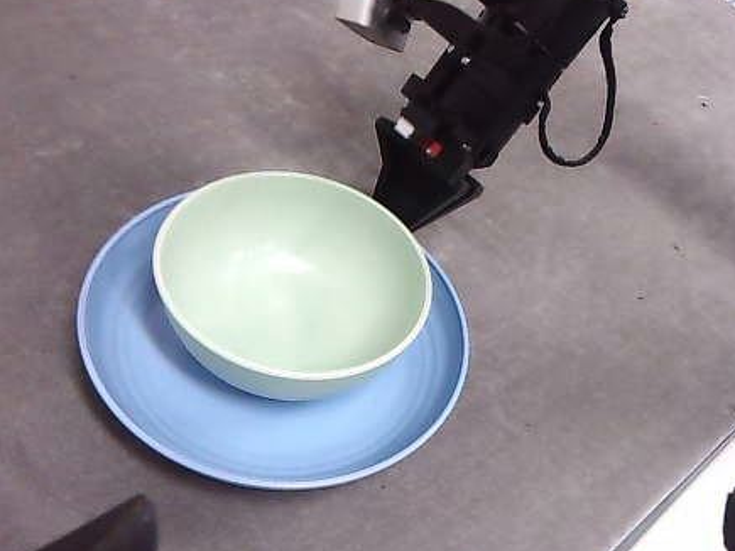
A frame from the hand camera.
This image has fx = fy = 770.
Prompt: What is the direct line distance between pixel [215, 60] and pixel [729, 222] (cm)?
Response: I get 45.0 cm.

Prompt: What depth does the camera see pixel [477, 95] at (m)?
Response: About 0.461 m from the camera.

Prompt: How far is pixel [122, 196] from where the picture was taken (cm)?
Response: It's roughly 52.0 cm from the lens.

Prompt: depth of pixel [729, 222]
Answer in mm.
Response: The camera is 635 mm from pixel [729, 222].

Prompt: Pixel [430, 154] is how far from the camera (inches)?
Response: It's about 19.2 in away.

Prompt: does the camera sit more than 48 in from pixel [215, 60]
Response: No.

